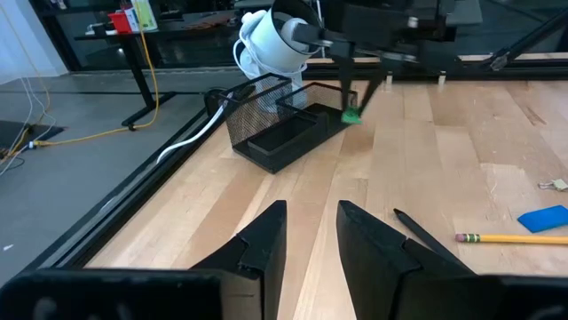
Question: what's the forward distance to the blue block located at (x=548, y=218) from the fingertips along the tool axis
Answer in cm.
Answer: 16.1 cm

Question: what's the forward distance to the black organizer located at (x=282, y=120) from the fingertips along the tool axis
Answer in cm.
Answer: 39.7 cm

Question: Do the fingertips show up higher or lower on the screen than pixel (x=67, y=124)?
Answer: lower

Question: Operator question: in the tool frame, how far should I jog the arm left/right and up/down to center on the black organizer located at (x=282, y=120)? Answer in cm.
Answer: left: 1.9 cm and down: 4.5 cm

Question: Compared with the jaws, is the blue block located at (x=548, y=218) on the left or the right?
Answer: right

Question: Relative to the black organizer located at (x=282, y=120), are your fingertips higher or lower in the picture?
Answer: lower

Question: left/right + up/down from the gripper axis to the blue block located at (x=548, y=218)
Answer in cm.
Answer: right: 26.0 cm and down: 9.8 cm

